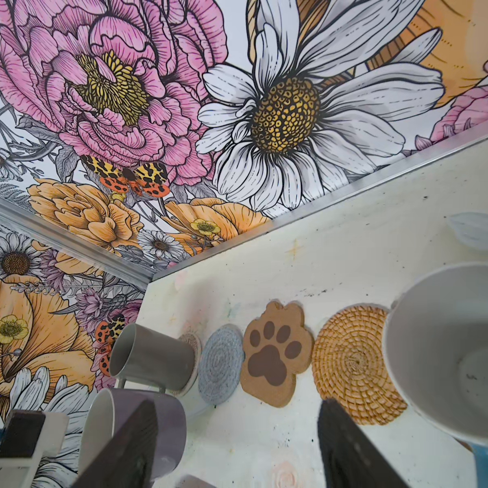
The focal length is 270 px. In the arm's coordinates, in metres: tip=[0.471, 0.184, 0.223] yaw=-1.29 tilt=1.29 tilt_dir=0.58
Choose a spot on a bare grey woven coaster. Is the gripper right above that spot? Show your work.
Bare grey woven coaster: at (219, 364)
Spot straight below the gripper: (432, 461)
Gap right in the picture ≈ -0.244 m
Gap up in the picture ≈ 0.133 m
Picture right, in the arm's axes = (cos(yaw), sin(yaw)) = (cos(-1.29), sin(-1.29)) = (0.277, -0.961)
Picture up, in the arm's axes = (-sin(yaw), cos(yaw)) = (0.961, 0.277)
Move = gap right × picture right + gap up × picture up = -0.244 × (0.277, -0.961) + 0.133 × (0.961, 0.277) = (0.060, 0.271) m
Target = tip + move = (0.471, 0.184) + (0.060, 0.271) = (0.531, 0.455) m
Distance to move = √(0.060² + 0.271²) = 0.278 m
Lined up (within 0.02 m)? 0.278 ≥ 0.02, so no
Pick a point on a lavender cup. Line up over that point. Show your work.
Lavender cup: at (170, 427)
Spot straight below the gripper: (432, 461)
Gap right in the picture ≈ -0.210 m
Gap up in the picture ≈ 0.038 m
Picture right, in the arm's axes = (cos(yaw), sin(yaw)) = (cos(-1.29), sin(-1.29)) = (0.277, -0.961)
Picture up, in the arm's axes = (-sin(yaw), cos(yaw)) = (0.961, 0.277)
Move = gap right × picture right + gap up × picture up = -0.210 × (0.277, -0.961) + 0.038 × (0.961, 0.277) = (-0.022, 0.212) m
Target = tip + move = (0.471, 0.184) + (-0.022, 0.212) = (0.449, 0.396) m
Distance to move = √((-0.022)² + 0.212²) = 0.213 m
Lined up to begin with (within 0.02 m)? 0.213 ≥ 0.02, so no
